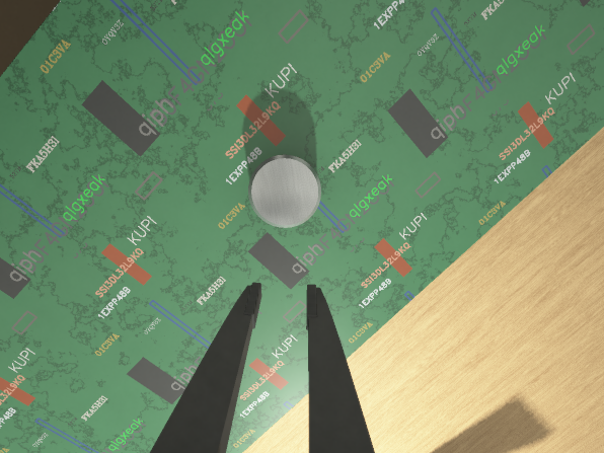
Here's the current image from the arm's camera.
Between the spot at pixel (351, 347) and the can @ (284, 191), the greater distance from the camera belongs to the spot at pixel (351, 347).
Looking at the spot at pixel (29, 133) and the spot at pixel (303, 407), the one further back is the spot at pixel (303, 407).
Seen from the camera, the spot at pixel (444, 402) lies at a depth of 1.211m.
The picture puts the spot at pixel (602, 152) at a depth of 1.006m.
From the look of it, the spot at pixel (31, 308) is 0.358m from the camera.
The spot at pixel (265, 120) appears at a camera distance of 0.328m.
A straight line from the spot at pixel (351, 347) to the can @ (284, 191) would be 0.258m long.
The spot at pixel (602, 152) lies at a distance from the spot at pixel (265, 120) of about 1.358m.
